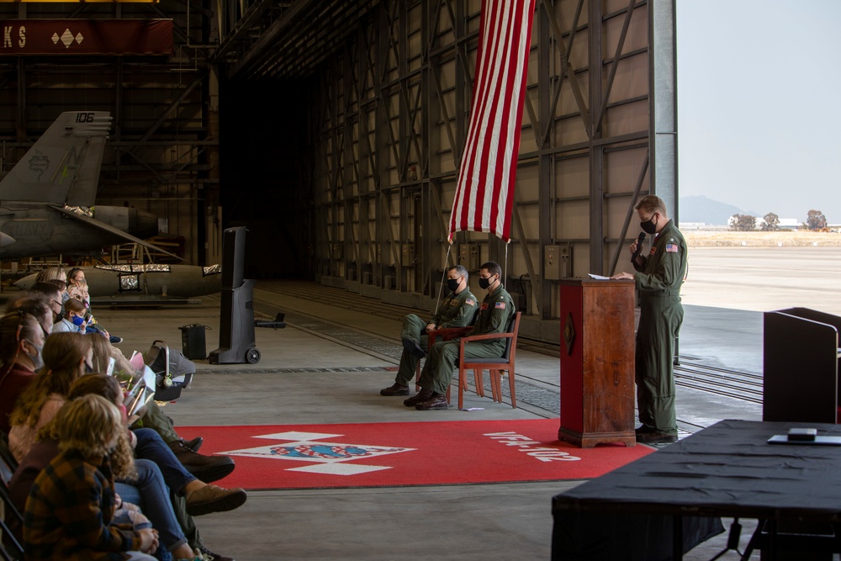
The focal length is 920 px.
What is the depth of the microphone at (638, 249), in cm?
668.0
